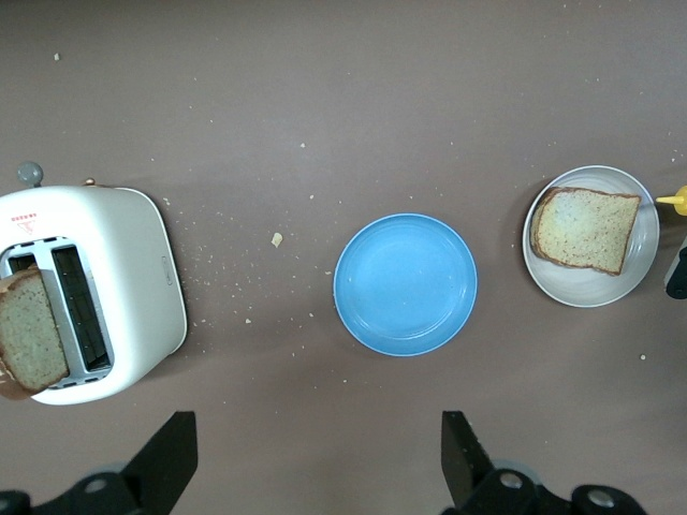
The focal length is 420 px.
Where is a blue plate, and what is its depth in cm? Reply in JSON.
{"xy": [404, 283], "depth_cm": 59.1}
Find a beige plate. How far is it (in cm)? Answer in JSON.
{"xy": [644, 269], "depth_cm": 59.2}
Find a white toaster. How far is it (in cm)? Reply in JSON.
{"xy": [129, 279], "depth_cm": 43.3}
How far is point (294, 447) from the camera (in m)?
0.62
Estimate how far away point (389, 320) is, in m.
0.60
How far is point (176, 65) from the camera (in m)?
0.54
